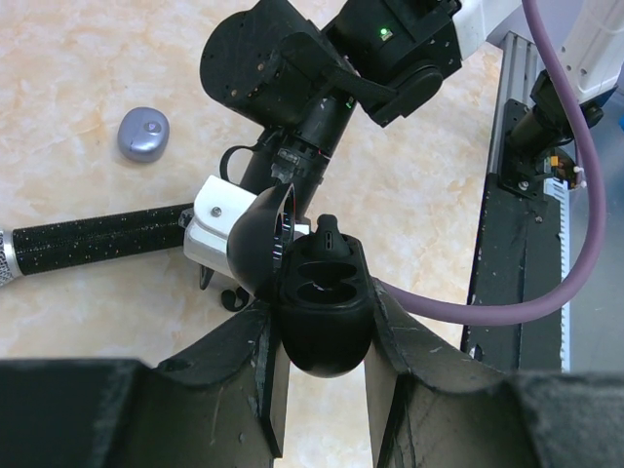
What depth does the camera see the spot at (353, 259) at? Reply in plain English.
12.4 cm, roughly.
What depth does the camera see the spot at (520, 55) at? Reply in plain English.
Around 77.0 cm.
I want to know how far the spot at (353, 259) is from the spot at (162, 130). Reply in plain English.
I get 38.1 cm.
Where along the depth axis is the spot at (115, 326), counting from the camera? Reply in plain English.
36.5 cm, roughly.
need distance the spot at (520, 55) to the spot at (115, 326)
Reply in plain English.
I'd say 80.4 cm.
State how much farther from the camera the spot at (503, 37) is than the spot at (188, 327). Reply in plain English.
About 42.7 cm.
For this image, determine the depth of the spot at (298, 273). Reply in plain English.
About 11.7 cm from the camera.
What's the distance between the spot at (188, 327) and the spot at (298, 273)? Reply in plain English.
The distance is about 29.4 cm.
